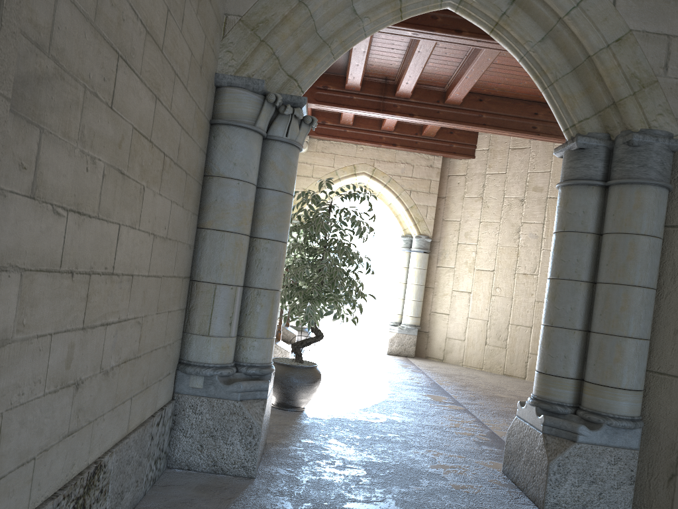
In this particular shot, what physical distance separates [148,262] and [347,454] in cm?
168

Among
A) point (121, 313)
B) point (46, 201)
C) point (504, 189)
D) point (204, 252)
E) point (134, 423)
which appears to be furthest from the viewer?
point (504, 189)

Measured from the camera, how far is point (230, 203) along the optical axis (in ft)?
8.41

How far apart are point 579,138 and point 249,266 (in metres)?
1.67

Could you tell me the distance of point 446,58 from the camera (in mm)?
5999

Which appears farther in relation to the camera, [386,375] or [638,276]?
[386,375]

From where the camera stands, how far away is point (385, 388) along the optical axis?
5422 millimetres

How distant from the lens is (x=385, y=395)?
5.04m

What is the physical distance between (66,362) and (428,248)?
7384 mm

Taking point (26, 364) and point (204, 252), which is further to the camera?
point (204, 252)

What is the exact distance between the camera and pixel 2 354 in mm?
1084

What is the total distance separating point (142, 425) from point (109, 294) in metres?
0.67

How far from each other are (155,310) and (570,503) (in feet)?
6.48

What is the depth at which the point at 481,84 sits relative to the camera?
6.58 metres

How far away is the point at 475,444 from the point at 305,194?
201cm

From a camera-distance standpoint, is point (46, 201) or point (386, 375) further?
point (386, 375)

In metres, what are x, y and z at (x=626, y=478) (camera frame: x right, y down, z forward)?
(1.29, 0.88, 2.63)

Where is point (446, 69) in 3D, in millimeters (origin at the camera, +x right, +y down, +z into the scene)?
(1151, -2273, 6276)

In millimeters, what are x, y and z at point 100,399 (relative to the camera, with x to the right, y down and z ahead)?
(-669, 332, 1650)

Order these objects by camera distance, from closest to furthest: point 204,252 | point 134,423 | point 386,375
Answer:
point 134,423 → point 204,252 → point 386,375

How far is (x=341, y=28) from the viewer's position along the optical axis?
9.10 feet

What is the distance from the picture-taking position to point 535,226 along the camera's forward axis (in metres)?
7.66

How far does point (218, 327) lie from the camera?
257 cm
